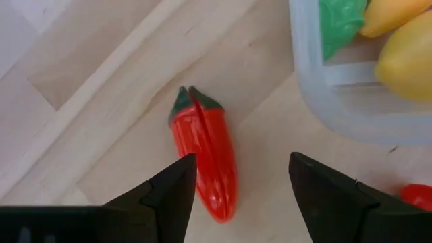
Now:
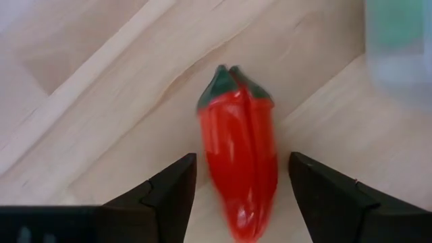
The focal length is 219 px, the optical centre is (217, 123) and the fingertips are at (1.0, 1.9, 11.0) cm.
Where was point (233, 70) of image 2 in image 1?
[190, 90]
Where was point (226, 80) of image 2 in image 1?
[185, 98]
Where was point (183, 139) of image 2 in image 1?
[164, 141]
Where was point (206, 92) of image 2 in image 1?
[173, 107]
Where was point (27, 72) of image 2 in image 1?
[39, 93]
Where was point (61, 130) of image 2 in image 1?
[67, 138]
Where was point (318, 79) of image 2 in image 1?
[265, 89]
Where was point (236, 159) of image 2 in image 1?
[198, 154]
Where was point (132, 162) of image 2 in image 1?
[127, 162]
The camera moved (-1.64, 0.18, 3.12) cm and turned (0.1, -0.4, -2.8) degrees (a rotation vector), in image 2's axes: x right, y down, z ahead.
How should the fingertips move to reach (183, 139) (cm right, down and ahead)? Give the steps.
Same point in image 1: (164, 141)
Lens distortion: small
Without the rotation = (164, 141) rotated by (-0.1, 0.4, 2.8) degrees = (165, 139)
Disparity in x = 165 − 183 = -18 px
Pixels from centre = 165 − 217 = -52 px
Depth = (focal length × move right − pixels from centre × move ahead) ÷ disparity = (219 × (-1.64) − (-52) × 3.12) ÷ (-18) = (-359.16 − (-162.24)) ÷ (-18) = -196.92 ÷ (-18) = 10.9 cm
Right of the camera = (x − centre x) × depth ÷ focal length = (183 − 217) × 10.9 ÷ 219 = -1.7 cm
Down from the camera = (y − centre y) × depth ÷ focal length = (139 − 123) × 10.9 ÷ 219 = 0.8 cm
From the fingertips = (right, down, depth) − fingertips = (-1.7, 0.8, 10.9) − (1.0, 1.9, 11.0) = (-2.7, -1.1, -0.1) cm
Is that point where the fingertips would close? maybe
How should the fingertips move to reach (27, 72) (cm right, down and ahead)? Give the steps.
Same point in image 1: (39, 93)
Lens distortion: small
Without the rotation = (39, 93) rotated by (-0.1, 0.4, 2.8) degrees = (43, 85)
Disparity in x = 43 − 27 = 16 px
Pixels from centre = 43 − 217 = -174 px
Depth = (focal length × move right − pixels from centre × move ahead) ÷ disparity = (219 × (-1.64) − (-174) × 3.12) ÷ 16 = (-359.16 − (-542.88)) ÷ 16 = 183.72 ÷ 16 = 11.5 cm
Right of the camera = (x − centre x) × depth ÷ focal length = (27 − 217) × 11.5 ÷ 219 = -10.0 cm
Down from the camera = (y − centre y) × depth ÷ focal length = (72 − 123) × 11.5 ÷ 219 = -2.7 cm
From the fingertips = (right, down, depth) − fingertips = (-10.0, -2.7, 11.5) − (1.0, 1.9, 11.0) = (-11.0, -4.6, 0.5) cm
Is that point where the fingertips would close? no
